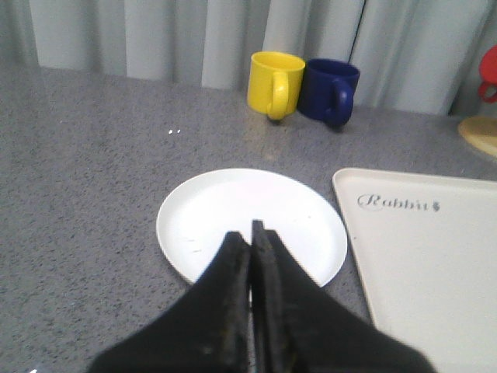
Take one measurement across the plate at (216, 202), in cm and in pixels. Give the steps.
Actual size ≈ 18.5 cm
Edges: (156, 224), (344, 228)
Size in the image = √((344 - 156)² + (228 - 224)²) = 188 px
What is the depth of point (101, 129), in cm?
52.5
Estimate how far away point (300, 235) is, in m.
0.397
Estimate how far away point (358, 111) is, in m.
0.676
